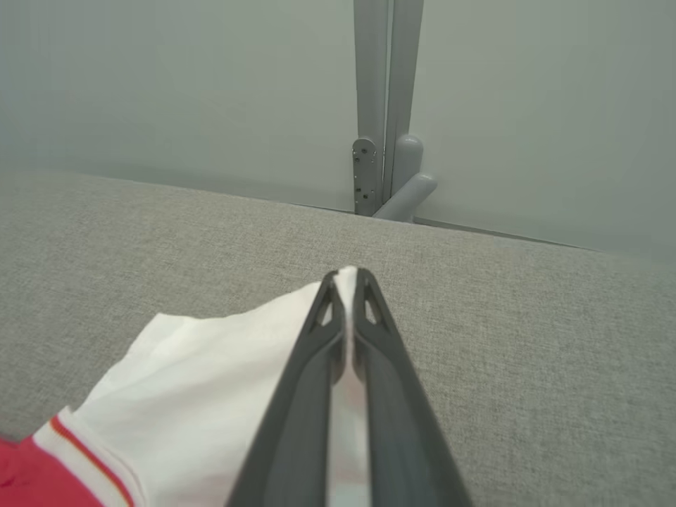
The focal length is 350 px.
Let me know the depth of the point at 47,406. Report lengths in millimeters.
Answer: 158 mm.
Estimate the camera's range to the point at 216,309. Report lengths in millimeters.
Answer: 187 mm.
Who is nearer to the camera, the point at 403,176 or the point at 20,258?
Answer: The point at 20,258.
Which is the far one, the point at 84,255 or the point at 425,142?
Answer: The point at 425,142.
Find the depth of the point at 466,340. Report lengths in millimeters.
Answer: 170 mm.
